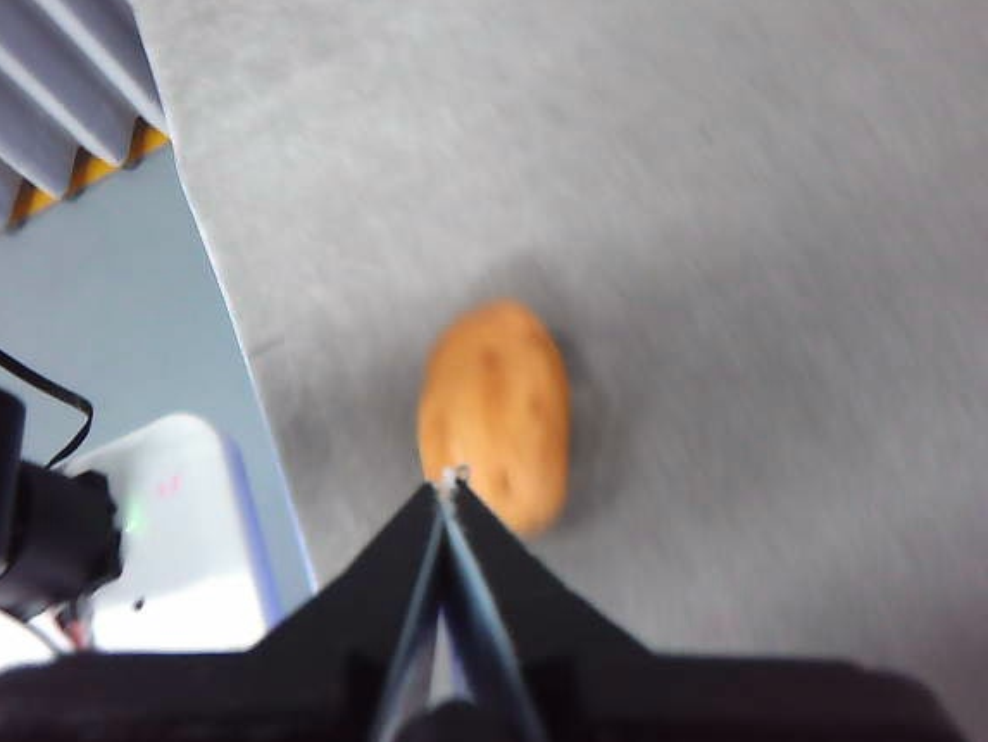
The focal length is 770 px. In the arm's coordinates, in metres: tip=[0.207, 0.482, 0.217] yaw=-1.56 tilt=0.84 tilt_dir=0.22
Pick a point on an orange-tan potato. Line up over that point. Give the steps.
Orange-tan potato: pixel (492, 413)
Going straight down, the gripper lands at: (559, 629)
Error right in the picture: about -0.017 m
Error up in the picture: about 0.074 m
Picture right, in the arm's axes = (cos(yaw), sin(yaw)) = (cos(-1.56), sin(-1.56)) = (0.011, -1.000)
Picture up, in the arm's axes = (-sin(yaw), cos(yaw)) = (1.000, 0.011)
Move = error right * picture right + error up * picture up = -0.017 * (0.011, -1.000) + 0.074 * (1.000, 0.011) = (0.074, 0.018) m
New position = tip + move = (0.207, 0.482) + (0.074, 0.018) = (0.281, 0.500) m
Distance to move = sqrt(0.074^2 + 0.018^2) = 0.076 m
Lined up before moving (within 0.02 m)? 0.076 >= 0.02, so no
